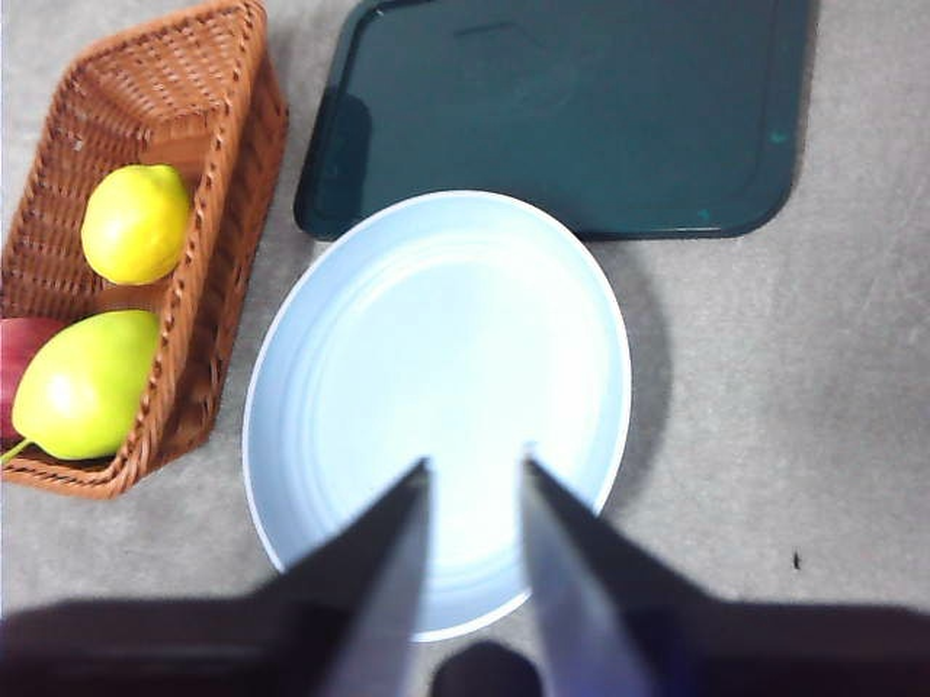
What is the position of the lemon relative to the gripper's fingertip point, as x, y, z in m with camera axes x forward, y left, z up? 0.248, 0.193, 0.100
